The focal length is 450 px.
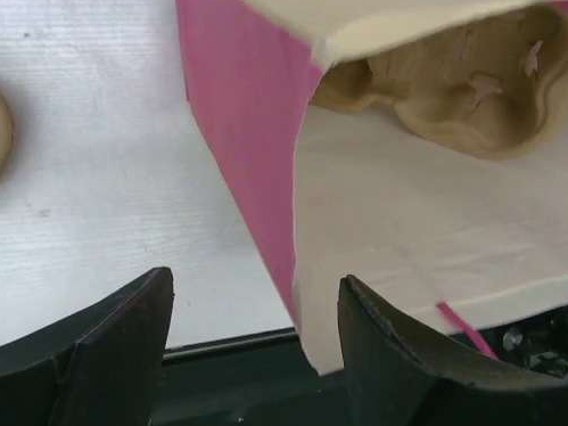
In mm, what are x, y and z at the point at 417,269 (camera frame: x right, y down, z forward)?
(64, 27, 218)

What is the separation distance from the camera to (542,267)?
225 millimetres

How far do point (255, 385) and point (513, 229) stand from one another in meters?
0.30

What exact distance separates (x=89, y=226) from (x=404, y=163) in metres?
0.25

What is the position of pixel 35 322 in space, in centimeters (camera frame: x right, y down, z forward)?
(-20.7, 9.2, 36.0)

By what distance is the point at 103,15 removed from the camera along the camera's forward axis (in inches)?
12.89

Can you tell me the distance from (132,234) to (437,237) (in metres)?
0.25

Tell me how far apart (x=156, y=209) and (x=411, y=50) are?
0.750ft

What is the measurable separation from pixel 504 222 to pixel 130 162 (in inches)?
10.71

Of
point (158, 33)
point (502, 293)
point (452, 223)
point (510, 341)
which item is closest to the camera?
point (502, 293)

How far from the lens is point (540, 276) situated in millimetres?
221

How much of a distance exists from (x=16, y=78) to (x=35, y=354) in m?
0.31

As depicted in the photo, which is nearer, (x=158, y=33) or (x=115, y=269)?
(x=158, y=33)

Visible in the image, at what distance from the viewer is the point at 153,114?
355 mm

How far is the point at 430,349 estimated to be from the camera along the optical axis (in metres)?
0.08

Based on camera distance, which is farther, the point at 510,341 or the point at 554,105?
the point at 510,341

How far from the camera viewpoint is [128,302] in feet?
0.35

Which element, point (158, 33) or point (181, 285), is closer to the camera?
point (158, 33)

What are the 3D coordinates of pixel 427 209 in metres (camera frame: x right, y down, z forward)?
(0.081, -0.002, 0.256)

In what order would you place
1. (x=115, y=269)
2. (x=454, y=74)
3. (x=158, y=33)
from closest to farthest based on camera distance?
1. (x=454, y=74)
2. (x=158, y=33)
3. (x=115, y=269)

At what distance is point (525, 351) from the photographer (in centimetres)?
55.7

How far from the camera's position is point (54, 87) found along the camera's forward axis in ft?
1.07

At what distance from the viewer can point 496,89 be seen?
27.7 cm
